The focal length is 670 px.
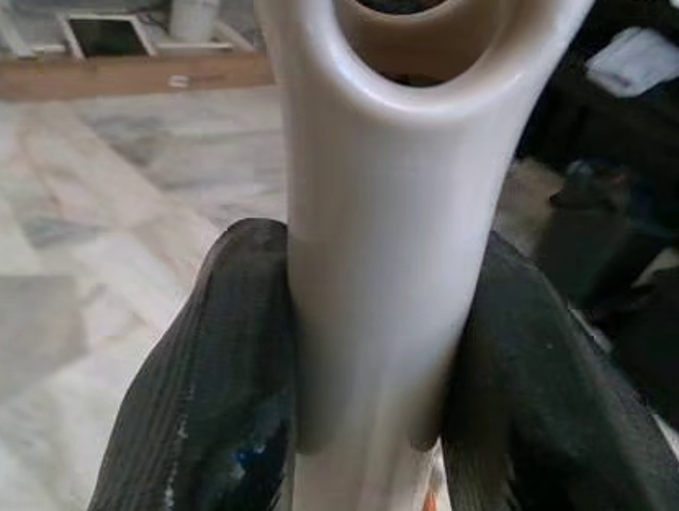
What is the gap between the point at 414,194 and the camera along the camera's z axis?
0.200 feet

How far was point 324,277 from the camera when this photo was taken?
0.07 m

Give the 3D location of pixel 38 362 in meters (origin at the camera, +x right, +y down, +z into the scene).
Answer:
(-0.467, 0.165, 1.022)

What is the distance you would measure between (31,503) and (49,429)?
10.7cm

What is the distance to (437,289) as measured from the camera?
68 mm

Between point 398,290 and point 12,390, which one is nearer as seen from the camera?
point 398,290

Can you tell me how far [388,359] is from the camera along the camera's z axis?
7.3 cm

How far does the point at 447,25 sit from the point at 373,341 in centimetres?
3.4

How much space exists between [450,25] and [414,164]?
0.061 feet

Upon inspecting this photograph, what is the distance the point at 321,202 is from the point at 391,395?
0.03m

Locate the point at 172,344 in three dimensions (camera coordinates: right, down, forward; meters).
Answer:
(-0.017, 0.009, 0.068)

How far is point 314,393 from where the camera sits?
0.08 m

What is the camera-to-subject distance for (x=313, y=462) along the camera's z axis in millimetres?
87

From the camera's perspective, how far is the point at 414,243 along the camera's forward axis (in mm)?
64

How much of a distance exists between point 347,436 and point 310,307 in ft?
0.06

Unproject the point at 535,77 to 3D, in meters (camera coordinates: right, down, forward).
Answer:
(0.018, -0.016, 0.059)

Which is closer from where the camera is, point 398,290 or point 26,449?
point 398,290

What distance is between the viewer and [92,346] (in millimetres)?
1077

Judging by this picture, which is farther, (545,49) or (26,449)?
(26,449)

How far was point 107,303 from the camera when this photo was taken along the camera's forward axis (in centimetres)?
115.8
